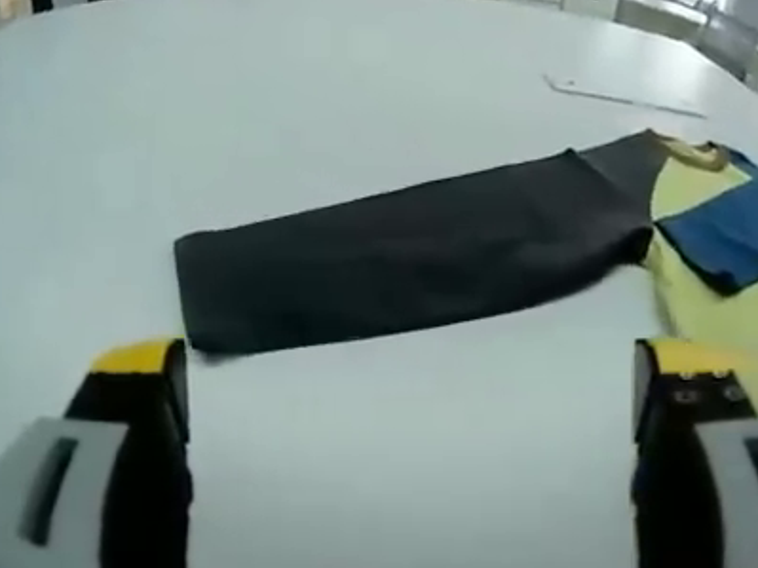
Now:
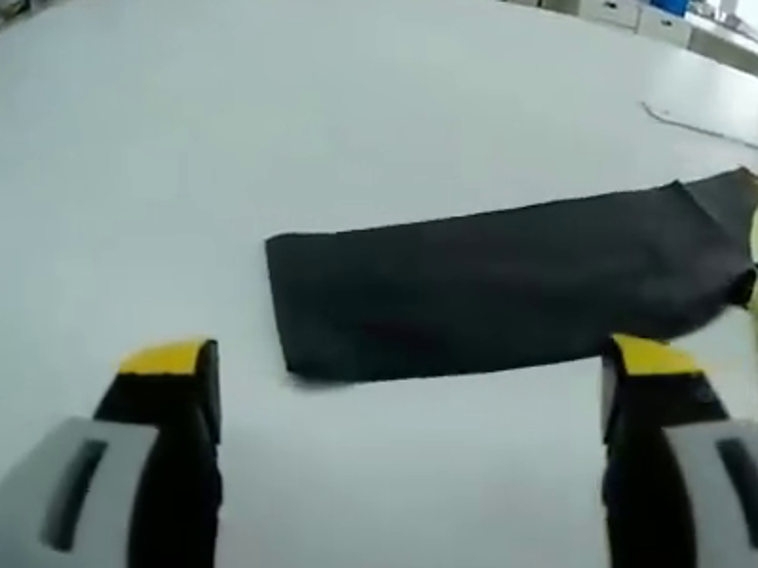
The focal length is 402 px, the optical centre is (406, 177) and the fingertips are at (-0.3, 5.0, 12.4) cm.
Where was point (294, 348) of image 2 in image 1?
[198, 329]
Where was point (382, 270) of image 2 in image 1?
[279, 256]
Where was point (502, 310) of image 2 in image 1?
[387, 281]
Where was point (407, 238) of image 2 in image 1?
[302, 225]
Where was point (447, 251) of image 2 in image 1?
[336, 234]
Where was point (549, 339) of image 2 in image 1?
[444, 303]
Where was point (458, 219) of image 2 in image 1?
[350, 203]
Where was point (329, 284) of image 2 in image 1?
[233, 273]
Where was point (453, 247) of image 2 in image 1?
[342, 230]
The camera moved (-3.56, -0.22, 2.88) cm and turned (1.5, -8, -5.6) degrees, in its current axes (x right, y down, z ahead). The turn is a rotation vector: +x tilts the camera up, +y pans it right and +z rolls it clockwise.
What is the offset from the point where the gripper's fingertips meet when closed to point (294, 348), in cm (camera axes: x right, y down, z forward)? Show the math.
In image 1: (198, 329)
Lens distortion: too large to triangulate
Depth by eye: about 15.8 cm
Right of the camera: about -4.9 cm
Down from the camera: about 7.4 cm
From the fingertips = (right, down, depth) - fingertips = (-4.9, 7.4, 15.8) - (-0.3, 5.0, 12.4) = (-4.6, 2.4, 3.4) cm
Would the fingertips close on that exact spot? no
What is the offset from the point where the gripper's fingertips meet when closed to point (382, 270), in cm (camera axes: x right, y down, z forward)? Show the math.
In image 1: (279, 256)
Lens distortion: too large to triangulate
Depth by eye: about 20.1 cm
Right of the camera = (x - centre x) * depth / focal length = (382 - 406) * 20.1 / 402 = -1.2 cm
Down from the camera = (y - centre y) * depth / focal length = (270 - 177) * 20.1 / 402 = 4.7 cm
From the fingertips = (right, down, depth) - fingertips = (-1.2, 4.7, 20.1) - (-0.3, 5.0, 12.4) = (-0.9, -0.3, 7.7) cm
Would the fingertips close on that exact spot? no
